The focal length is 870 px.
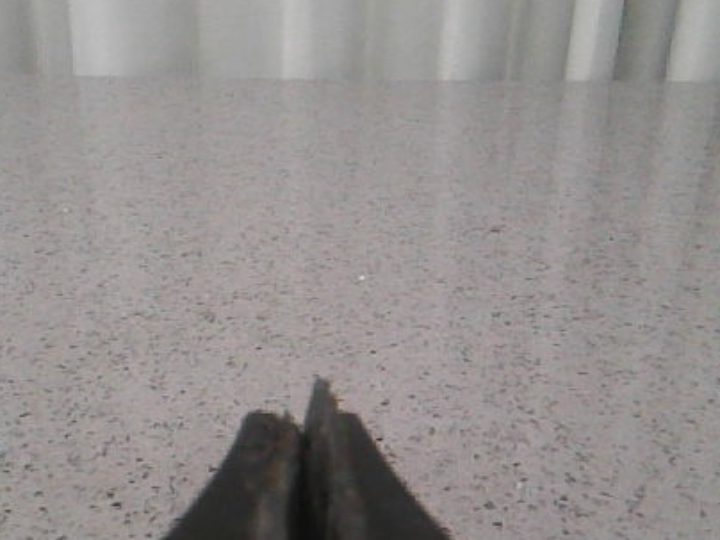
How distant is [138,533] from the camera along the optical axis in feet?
0.714

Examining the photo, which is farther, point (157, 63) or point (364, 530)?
point (157, 63)

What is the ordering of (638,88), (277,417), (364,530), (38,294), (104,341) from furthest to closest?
(638,88) → (38,294) → (104,341) → (277,417) → (364,530)

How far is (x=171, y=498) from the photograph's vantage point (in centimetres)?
23.1

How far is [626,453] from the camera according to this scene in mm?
257

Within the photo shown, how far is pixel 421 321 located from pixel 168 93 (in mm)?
401

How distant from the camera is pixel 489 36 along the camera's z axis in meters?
0.719

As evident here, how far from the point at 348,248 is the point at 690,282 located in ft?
0.464

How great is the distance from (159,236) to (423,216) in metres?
0.127

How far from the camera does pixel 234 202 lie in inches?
17.37

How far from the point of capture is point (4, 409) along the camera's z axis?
266 millimetres

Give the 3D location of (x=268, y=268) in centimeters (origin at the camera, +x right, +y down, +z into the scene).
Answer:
(-3.9, -0.1, 36.7)

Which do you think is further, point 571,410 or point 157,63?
point 157,63

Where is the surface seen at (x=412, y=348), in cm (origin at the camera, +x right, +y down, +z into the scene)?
(1.8, 2.8, 30.9)

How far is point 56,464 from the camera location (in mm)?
242

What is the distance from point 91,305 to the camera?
1.087 feet

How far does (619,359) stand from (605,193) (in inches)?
6.94

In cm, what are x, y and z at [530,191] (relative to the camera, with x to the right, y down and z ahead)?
(8.9, -4.1, 46.5)

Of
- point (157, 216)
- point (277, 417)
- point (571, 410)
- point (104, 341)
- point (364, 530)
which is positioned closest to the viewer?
point (364, 530)

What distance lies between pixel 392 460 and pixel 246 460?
0.524ft

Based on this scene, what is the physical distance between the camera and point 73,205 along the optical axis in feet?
1.411

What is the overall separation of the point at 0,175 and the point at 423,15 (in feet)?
1.249
